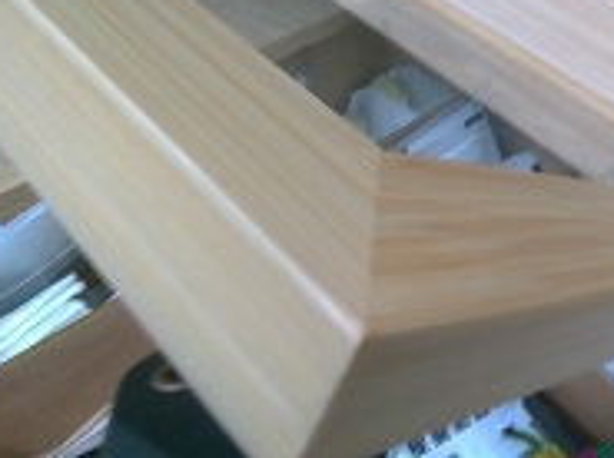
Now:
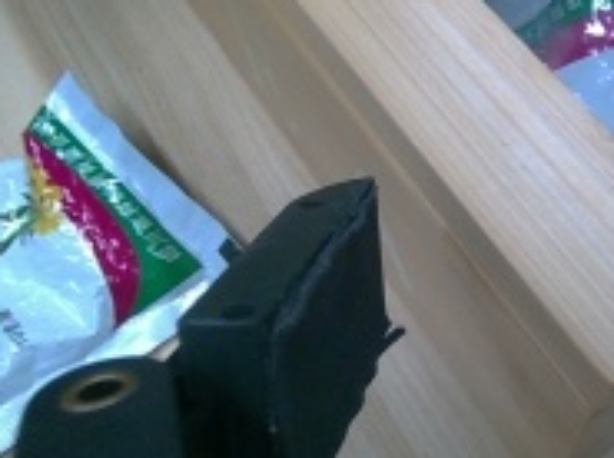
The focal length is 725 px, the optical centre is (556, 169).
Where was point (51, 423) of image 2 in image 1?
on the gripper
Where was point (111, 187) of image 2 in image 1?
out of view
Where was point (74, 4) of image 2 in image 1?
out of view
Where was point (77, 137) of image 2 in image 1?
out of view
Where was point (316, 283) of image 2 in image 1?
on the gripper
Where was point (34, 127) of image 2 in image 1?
out of view
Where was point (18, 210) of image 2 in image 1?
out of view
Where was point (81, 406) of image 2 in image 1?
on the gripper
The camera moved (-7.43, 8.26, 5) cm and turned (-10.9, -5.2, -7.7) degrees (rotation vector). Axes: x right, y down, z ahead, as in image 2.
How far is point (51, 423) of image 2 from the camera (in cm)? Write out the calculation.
Same point in image 1: it moves with the camera, so can't triangulate
Estimated depth: about 5.6 cm
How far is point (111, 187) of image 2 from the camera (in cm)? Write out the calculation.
Same point in image 1: out of view, so can't triangulate
Estimated depth: about 17.9 cm
